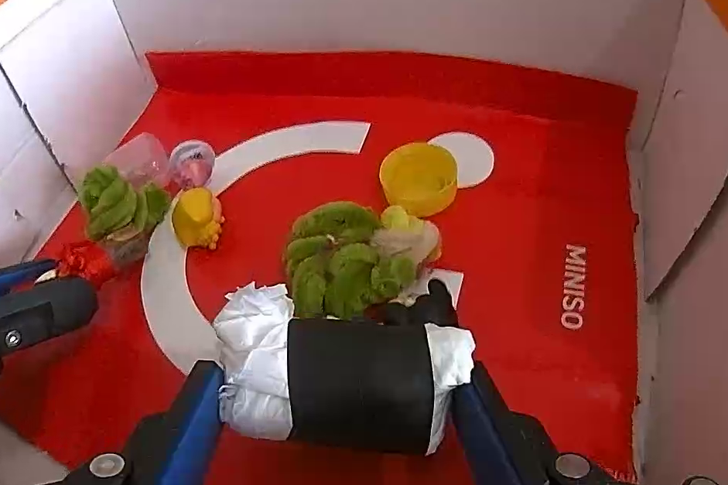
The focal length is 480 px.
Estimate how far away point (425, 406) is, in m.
0.104
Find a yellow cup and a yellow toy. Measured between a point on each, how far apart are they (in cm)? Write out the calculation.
Yellow cup: at (418, 175), depth ≈ 18.6 cm
Yellow toy: at (195, 214), depth ≈ 17.6 cm
Gap across the image ≈ 8.8 cm
Depth gap = 18.6 - 17.6 = 1.0 cm
Distance = sqrt(gap across the image^2 + depth gap^2) = sqrt(8.8^2 + 1.0^2) = 8.9 cm
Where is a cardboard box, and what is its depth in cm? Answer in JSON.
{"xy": [58, 46], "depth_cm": 19.3}
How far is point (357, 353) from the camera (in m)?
0.110
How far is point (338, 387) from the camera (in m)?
0.107
